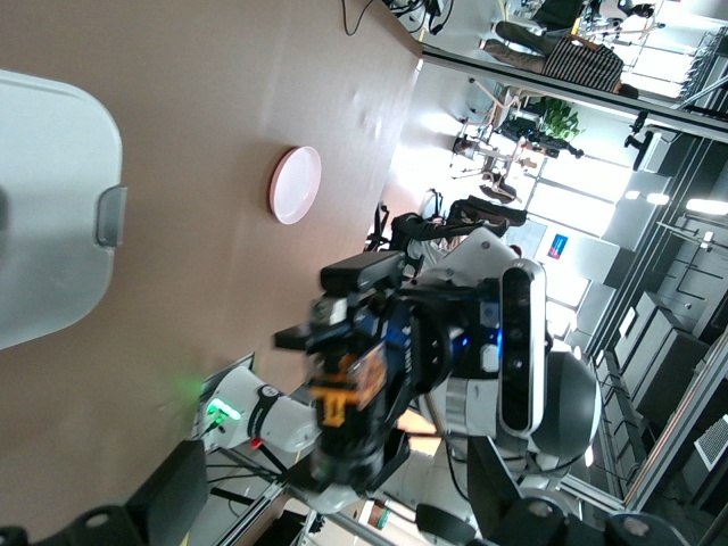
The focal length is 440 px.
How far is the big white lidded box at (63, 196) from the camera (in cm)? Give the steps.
True size ≈ 22.9 cm
Edge pixels: (63, 83), (63, 328)
Size in pixels = 328 - 83 = 245 px
Depth = focal length · true size / size in pixels = 440 · 22.9 / 245 = 41.1 cm
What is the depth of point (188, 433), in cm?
102.6
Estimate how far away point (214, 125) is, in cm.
73.4
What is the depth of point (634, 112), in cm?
124.9
